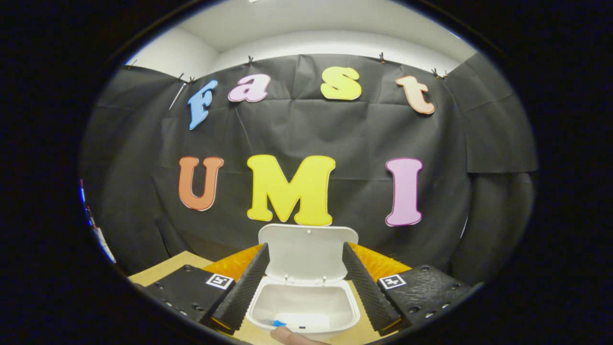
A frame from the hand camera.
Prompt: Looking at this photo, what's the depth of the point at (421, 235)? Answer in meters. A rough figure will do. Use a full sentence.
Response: From where the picture was taken, the point at (421, 235) is about 0.49 meters away.

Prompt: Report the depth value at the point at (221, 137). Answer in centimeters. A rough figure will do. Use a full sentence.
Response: The camera is separated from the point at (221, 137) by 63 centimeters.

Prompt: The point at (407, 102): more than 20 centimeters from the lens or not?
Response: yep

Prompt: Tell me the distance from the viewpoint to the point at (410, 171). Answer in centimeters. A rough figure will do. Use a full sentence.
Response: The camera is separated from the point at (410, 171) by 50 centimeters.

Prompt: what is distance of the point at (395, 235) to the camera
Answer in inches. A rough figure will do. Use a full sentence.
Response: The point at (395, 235) appears at a camera distance of 20 inches.

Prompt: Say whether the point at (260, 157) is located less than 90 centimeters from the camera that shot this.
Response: yep

